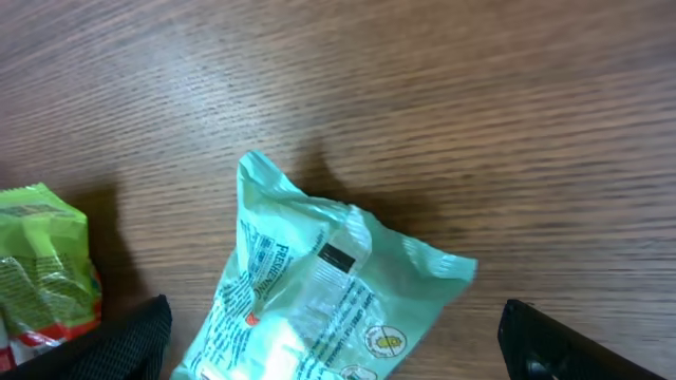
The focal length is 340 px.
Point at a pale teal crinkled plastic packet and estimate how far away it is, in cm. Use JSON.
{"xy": [316, 296], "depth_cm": 9.9}
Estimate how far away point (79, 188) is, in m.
0.17
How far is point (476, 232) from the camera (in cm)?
12.0
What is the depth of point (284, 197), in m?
0.12
